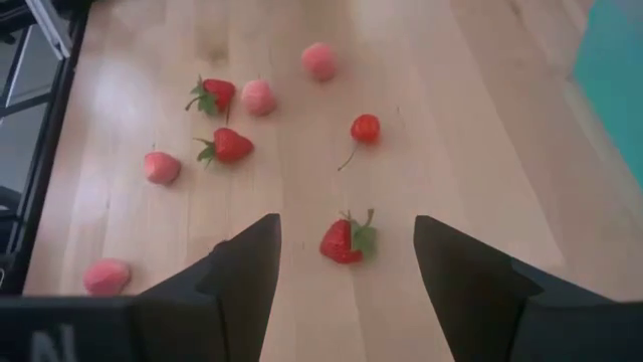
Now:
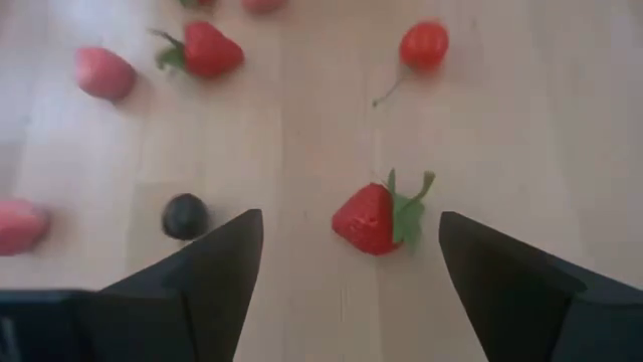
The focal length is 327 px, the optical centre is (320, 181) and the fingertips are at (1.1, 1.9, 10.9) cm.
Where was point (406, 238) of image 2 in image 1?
[363, 249]
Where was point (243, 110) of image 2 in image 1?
[255, 182]
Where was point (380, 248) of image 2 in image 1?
[348, 259]
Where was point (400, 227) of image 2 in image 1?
[357, 243]
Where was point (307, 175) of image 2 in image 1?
[301, 219]
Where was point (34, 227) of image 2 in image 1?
[122, 276]
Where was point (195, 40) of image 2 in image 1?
[221, 141]
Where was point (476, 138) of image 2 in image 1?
[404, 183]
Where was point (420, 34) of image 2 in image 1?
[361, 123]
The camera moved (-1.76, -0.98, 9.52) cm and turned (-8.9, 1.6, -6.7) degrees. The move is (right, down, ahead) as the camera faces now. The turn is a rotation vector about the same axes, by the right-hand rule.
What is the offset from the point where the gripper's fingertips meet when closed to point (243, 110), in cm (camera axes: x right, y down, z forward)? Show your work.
Match in image 1: (255, 182)
Lens distortion: small
With the camera's turn undone = (255, 182) rotated by (8.9, -1.6, 6.7) degrees = (248, 122)
Shift in y = 122 - 110 = 12 px
Pixels from centre = 122 - 181 = -59 px
Depth = (focal length * move down - pixels from centre * move ahead) / shift = (327 * (-0.98) - (-59) * 9.52) / 12 = (-320.46 - (-561.68)) / 12 = 241.22 / 12 = 20.1 cm
Right of the camera = (x - centre x) * depth / focal length = (243 - 320) * 20.1 / 327 = -4.7 cm
Down from the camera = (y - centre y) * depth / focal length = (110 - 181) * 20.1 / 327 = -4.4 cm
From the fingertips = (right, down, depth) - fingertips = (-4.7, -4.4, 20.1) - (1.1, 1.9, 10.9) = (-5.8, -6.3, 9.2) cm
Between the fingers? no
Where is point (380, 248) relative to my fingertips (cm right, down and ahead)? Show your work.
Match in image 1: (348, 259)
Lens distortion: small
With the camera's turn undone = (348, 259) rotated by (8.9, -1.6, 6.7) degrees = (332, 209)
Shift in x = 332 - 380 = -48 px
Pixels from centre = 332 - 320 = 12 px
Depth = (focal length * move right - pixels from centre * move ahead) / shift = (327 * (-1.76) - 12 * 9.52) / (-48) = (-575.52 - 114.24) / (-48) = -689.76 / (-48) = 14.4 cm
Right of the camera = (x - centre x) * depth / focal length = (380 - 320) * 14.4 / 327 = 2.6 cm
Down from the camera = (y - centre y) * depth / focal length = (248 - 181) * 14.4 / 327 = 3.0 cm
From the fingertips = (right, down, depth) - fingertips = (2.6, 3.0, 14.4) - (1.1, 1.9, 10.9) = (1.5, 1.1, 3.5) cm
Between the fingers? no
